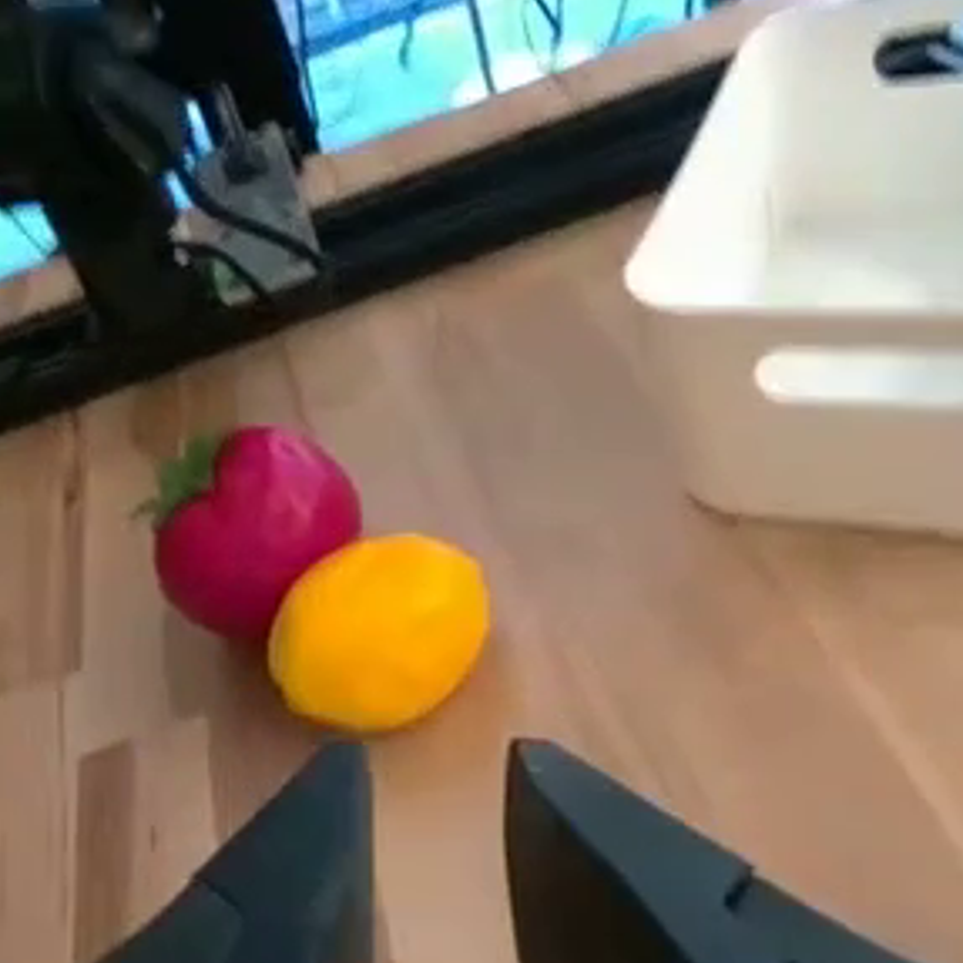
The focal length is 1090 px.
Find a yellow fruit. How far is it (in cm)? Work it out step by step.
Pixel: (384, 619)
Opposite edges: (286, 600), (474, 663)
Span in the image = √((474 - 286)² + (663 - 600)²) = 198 px
Physical span ≈ 5.6 cm
Depth = focal length × physical span / span in the image = 1090 × 5.6 / 198 = 30.8 cm
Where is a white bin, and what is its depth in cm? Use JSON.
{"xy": [944, 233], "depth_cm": 40.3}
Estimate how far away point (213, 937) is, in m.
0.065
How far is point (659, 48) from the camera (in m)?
0.600
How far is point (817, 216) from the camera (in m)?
0.425
